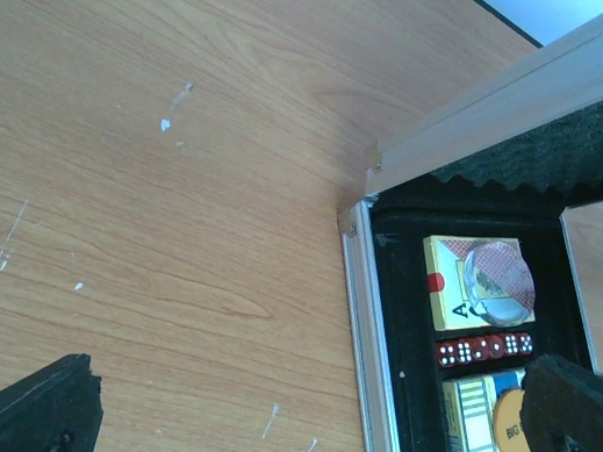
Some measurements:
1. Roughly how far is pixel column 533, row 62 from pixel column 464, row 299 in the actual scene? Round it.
7 inches
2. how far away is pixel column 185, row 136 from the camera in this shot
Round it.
11 inches
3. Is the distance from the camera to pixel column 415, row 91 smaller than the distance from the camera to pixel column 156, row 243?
No
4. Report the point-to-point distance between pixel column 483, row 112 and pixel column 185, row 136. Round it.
7 inches
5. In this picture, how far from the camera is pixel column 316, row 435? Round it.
11 inches
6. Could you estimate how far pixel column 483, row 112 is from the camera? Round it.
8 inches
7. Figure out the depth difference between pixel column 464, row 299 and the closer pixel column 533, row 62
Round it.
5 inches
